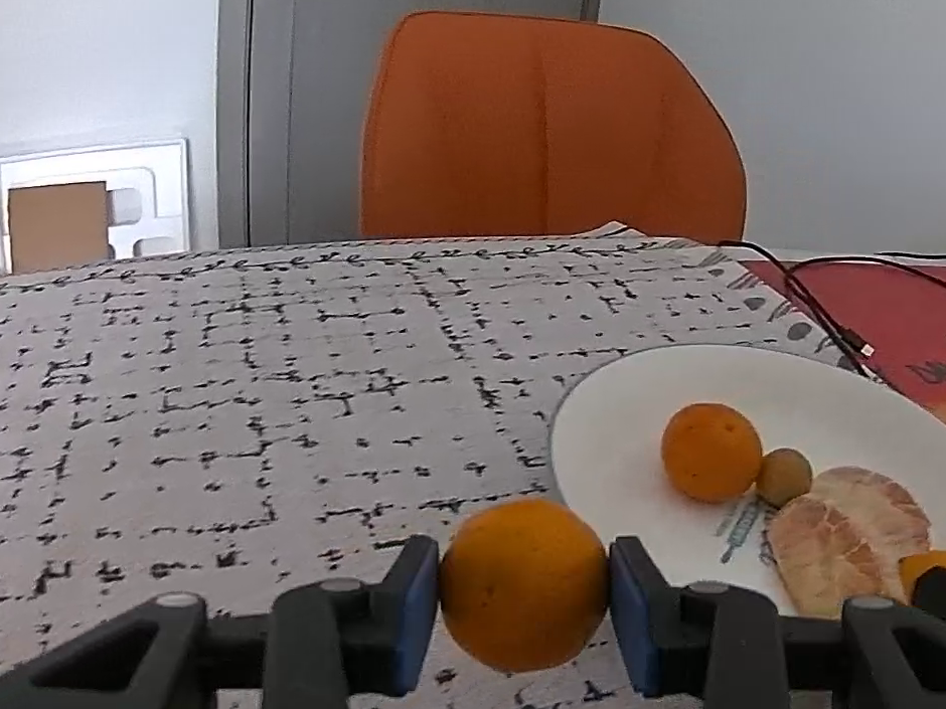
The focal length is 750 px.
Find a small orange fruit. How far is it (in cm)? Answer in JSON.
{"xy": [712, 451], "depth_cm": 29.6}
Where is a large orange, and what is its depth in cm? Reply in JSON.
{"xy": [521, 568], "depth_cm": 13.4}
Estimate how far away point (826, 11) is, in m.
1.03
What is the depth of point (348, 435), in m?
0.32
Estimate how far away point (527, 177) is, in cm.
82.0
